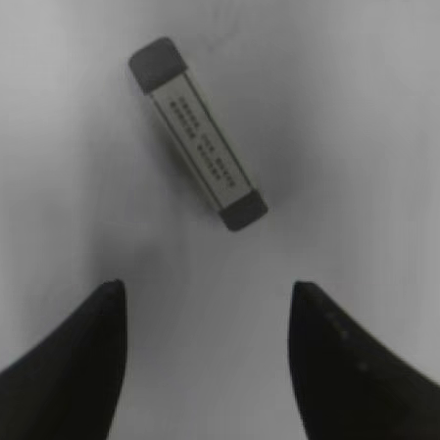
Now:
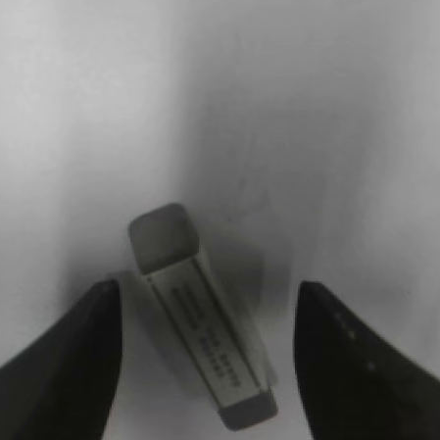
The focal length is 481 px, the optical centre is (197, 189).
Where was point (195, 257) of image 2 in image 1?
[186, 72]
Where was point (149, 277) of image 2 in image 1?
[151, 95]
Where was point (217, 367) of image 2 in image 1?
[214, 171]
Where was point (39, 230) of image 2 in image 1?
[57, 72]
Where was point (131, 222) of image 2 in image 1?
[130, 58]
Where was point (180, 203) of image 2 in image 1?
[167, 36]
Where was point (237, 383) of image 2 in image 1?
[232, 184]
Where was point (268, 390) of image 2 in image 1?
[257, 190]
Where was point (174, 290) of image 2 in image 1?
[172, 104]
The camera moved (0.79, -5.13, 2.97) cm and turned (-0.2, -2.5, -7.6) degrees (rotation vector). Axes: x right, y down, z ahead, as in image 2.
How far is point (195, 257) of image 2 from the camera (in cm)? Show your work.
In image 1: (186, 72)
Lens distortion: small
With the camera's turn undone = (186, 72) rotated by (0.2, 2.5, 7.6) degrees = (223, 71)
Shift in y = 71 - 257 = -186 px
Pixels from centre = 71 - 189 = -118 px
Depth = (focal length * move down - pixels from centre * move ahead) / shift = (481 * (-5.13) - (-118) * 2.97) / (-186) = (-2467.53 - (-350.46)) / (-186) = -2117.07 / (-186) = 11.4 cm
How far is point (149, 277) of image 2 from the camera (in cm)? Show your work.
In image 1: (151, 95)
Lens distortion: small
With the camera's turn undone = (151, 95) rotated by (0.2, 2.5, 7.6) degrees = (185, 90)
Shift in y = 90 - 277 = -187 px
Pixels from centre = 90 - 189 = -99 px
Depth = (focal length * move down - pixels from centre * move ahead) / shift = (481 * (-5.13) - (-99) * 2.97) / (-187) = (-2467.53 - (-294.03)) / (-187) = -2173.5 / (-187) = 11.6 cm
